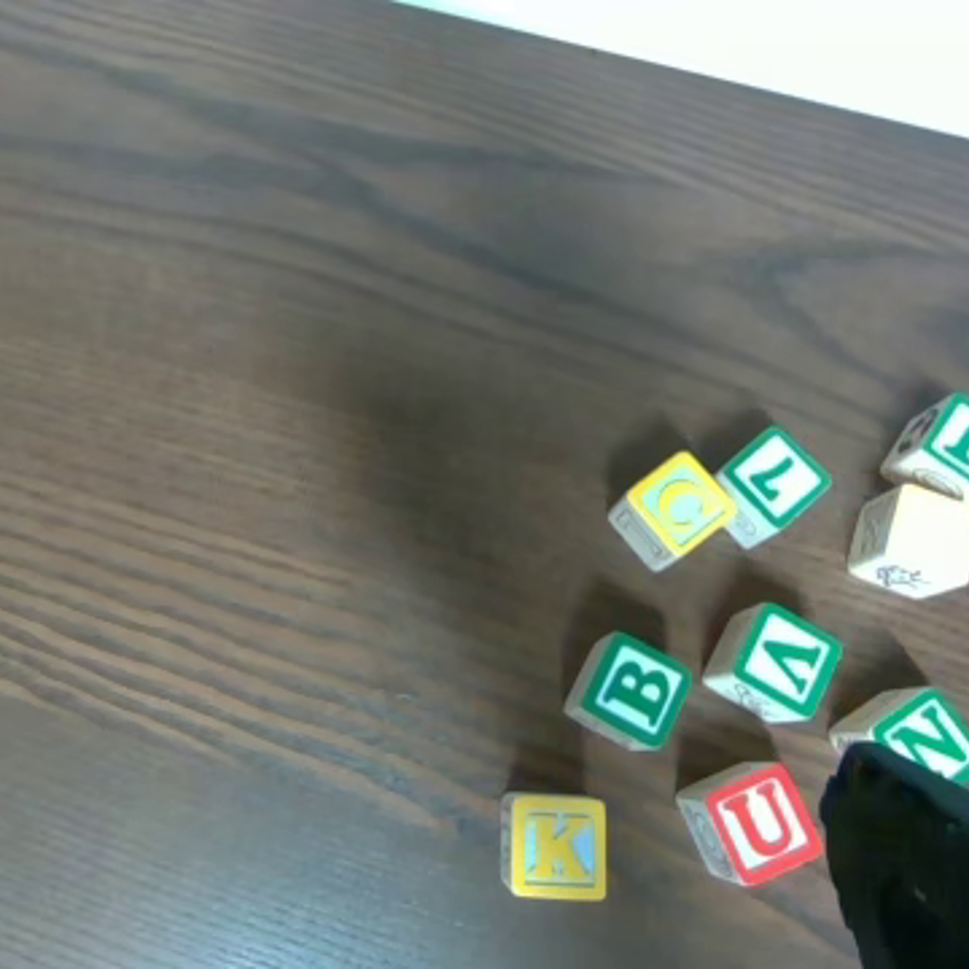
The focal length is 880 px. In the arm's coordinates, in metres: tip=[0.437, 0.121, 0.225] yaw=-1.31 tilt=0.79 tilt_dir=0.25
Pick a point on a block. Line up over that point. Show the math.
Block: at (919, 528)
Going straight down, the gripper lands at: (379, 790)
Error right in the image ≈ 0.189 m
Error up in the image ≈ 0.088 m
Image right, in the arm's axes = (cos(yaw), sin(yaw)) = (cos(-1.31), sin(-1.31)) = (0.258, -0.966)
Image up, in the arm's axes = (-sin(yaw), cos(yaw)) = (0.966, 0.258)
Move = error right * image right + error up * image up = 0.189 * (0.258, -0.966) + 0.088 * (0.966, 0.258) = (0.134, -0.160) m
New position = tip + move = (0.437, 0.121) + (0.134, -0.160) = (0.571, -0.039) m
Distance to move = sqrt(0.134^2 + (-0.160)^2) = 0.209 m
Lined up before the move (within 0.02 m)? 0.209 >= 0.02, so no
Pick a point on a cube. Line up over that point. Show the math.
Cube: at (746, 816)
Going straight down, the gripper lands at: (379, 790)
Error right in the image ≈ 0.118 m
Error up in the image ≈ -0.008 m
Image right, in the arm's axes = (cos(yaw), sin(yaw)) = (cos(-1.31), sin(-1.31)) = (0.258, -0.966)
Image up, in the arm's axes = (-sin(yaw), cos(yaw)) = (0.966, 0.258)
Move = error right * image right + error up * image up = 0.118 * (0.258, -0.966) + (-0.008) * (0.966, 0.258) = (0.023, -0.116) m
New position = tip + move = (0.437, 0.121) + (0.023, -0.116) = (0.460, 0.005) m
Distance to move = sqrt(0.023^2 + (-0.116)^2) = 0.118 m
Lined up before the move (within 0.02 m)? 0.118 >= 0.02, so no
